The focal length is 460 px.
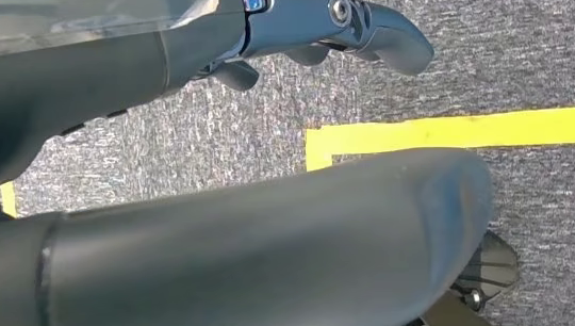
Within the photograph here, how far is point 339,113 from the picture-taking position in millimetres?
601

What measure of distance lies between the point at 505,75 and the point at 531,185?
131 millimetres

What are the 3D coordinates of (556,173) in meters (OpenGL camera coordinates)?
(0.303, -0.011, -0.497)

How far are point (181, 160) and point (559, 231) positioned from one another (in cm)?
52.2

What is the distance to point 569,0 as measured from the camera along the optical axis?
0.48m

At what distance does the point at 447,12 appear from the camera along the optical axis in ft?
1.77

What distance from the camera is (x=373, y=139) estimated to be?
0.58 meters

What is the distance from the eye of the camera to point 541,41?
0.50 meters

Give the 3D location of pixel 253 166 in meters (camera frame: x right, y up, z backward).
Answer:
(-0.047, -0.006, -0.658)

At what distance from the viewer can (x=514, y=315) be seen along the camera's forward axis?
0.52 meters

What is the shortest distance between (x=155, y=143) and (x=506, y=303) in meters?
0.55

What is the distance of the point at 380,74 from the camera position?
57.8cm

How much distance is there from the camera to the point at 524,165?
1.674ft

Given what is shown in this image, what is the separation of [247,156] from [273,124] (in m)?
0.06

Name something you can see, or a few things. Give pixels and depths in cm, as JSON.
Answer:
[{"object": "floor", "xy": [557, 19], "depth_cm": 49.0}]
